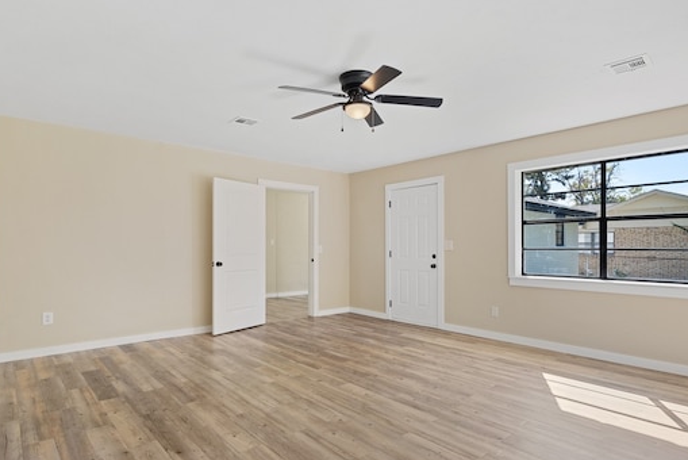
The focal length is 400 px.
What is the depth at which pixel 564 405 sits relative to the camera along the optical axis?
297cm

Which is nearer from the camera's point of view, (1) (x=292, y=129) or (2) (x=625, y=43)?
(2) (x=625, y=43)

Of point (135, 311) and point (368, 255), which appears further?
point (368, 255)

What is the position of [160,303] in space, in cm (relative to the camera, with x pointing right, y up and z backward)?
(-231, -93, -508)

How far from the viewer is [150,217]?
16.5 feet

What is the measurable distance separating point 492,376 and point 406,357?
947 millimetres

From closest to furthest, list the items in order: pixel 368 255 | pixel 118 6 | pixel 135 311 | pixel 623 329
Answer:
pixel 118 6 → pixel 623 329 → pixel 135 311 → pixel 368 255

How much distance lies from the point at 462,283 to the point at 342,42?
12.4 feet

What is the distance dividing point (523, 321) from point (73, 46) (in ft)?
16.3

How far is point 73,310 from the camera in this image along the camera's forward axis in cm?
449

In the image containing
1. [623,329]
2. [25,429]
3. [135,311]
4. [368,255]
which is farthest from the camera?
[368,255]

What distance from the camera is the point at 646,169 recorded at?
396 cm

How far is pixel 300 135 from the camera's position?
15.4 feet

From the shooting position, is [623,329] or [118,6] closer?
[118,6]

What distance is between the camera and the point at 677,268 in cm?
376

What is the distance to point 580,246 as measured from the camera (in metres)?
4.42

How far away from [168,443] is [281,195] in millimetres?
7062

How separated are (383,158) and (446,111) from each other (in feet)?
7.11

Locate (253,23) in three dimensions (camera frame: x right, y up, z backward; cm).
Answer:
(-53, 120, -236)

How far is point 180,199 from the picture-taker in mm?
5279

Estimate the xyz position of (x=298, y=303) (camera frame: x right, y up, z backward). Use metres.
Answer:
(-0.92, -1.49, -8.08)

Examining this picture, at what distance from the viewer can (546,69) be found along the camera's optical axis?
114 inches

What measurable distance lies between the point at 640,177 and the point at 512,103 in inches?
65.6
